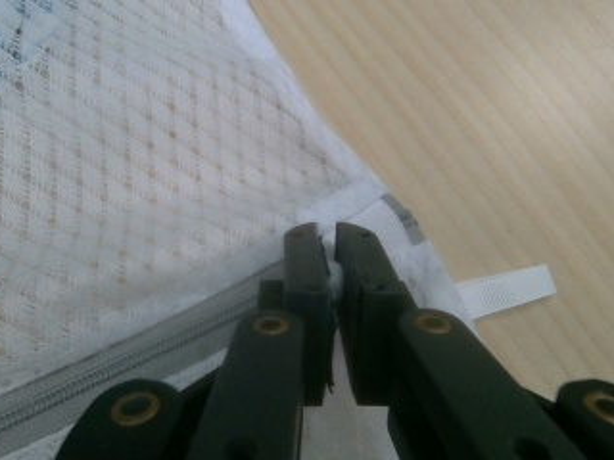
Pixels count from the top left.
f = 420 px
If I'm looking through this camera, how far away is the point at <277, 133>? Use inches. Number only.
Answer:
5.5
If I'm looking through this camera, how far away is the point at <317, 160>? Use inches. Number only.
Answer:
5.3
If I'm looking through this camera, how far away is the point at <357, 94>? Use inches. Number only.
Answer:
5.9
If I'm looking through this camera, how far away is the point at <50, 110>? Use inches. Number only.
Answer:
4.9
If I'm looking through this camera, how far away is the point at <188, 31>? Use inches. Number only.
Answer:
5.6
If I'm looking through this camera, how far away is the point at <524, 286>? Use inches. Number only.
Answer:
5.6
